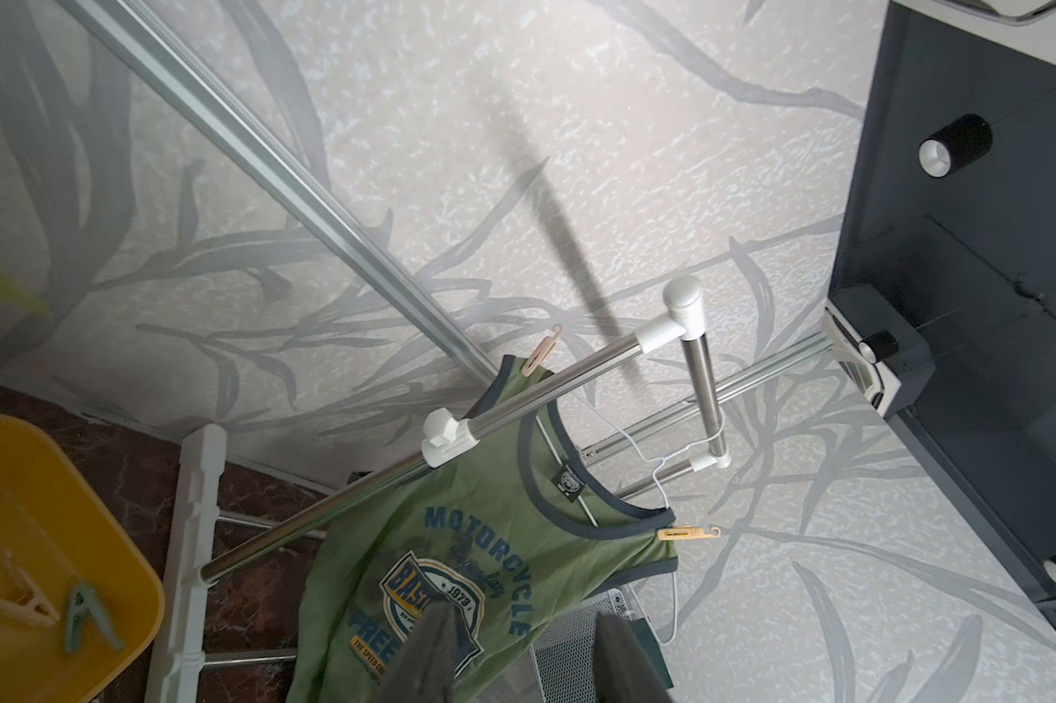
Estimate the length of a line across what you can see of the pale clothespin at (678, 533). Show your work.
Actual size ≈ 8.1 cm
Edge pixels: (656, 533), (720, 533)
Apparent size = 720 − 656 = 64 px
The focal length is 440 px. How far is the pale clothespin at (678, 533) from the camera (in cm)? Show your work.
Distance from the camera = focal length × actual size ÷ apparent size = 440 × 8.1 ÷ 64 = 55.7 cm
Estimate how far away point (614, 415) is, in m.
0.936
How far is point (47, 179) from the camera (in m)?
0.355
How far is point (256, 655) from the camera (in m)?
0.525
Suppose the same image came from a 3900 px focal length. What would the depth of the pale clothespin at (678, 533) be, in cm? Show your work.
Distance from the camera = focal length × actual size ÷ apparent size = 3900 × 8.1 ÷ 64 = 493.6 cm
